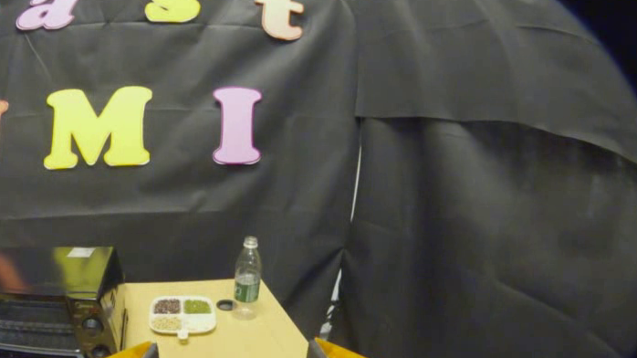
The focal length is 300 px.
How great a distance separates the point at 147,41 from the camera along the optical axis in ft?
2.523

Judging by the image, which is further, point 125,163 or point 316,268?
point 316,268

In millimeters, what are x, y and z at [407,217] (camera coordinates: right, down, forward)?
(285, 123, 887)

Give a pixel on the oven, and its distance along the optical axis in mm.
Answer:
(45, 300), 247 mm

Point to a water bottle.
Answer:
(244, 279)

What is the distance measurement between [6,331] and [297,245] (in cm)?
95.3

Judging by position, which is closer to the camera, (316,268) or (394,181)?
(394,181)

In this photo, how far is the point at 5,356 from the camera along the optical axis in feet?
0.600

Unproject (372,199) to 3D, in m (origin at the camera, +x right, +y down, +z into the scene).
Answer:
(0.195, 0.075, 1.029)

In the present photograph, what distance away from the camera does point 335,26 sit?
1121 mm

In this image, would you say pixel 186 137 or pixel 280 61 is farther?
pixel 280 61

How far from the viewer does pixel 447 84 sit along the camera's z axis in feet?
2.562

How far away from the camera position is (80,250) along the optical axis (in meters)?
0.423

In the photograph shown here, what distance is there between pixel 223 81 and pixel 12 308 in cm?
98.7

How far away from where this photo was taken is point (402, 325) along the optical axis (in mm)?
803

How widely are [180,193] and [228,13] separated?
0.793 m

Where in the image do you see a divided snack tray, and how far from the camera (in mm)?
(182, 313), 536 mm

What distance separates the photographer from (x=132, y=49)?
747mm

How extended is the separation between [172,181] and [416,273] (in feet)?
2.723

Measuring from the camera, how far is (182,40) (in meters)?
0.832
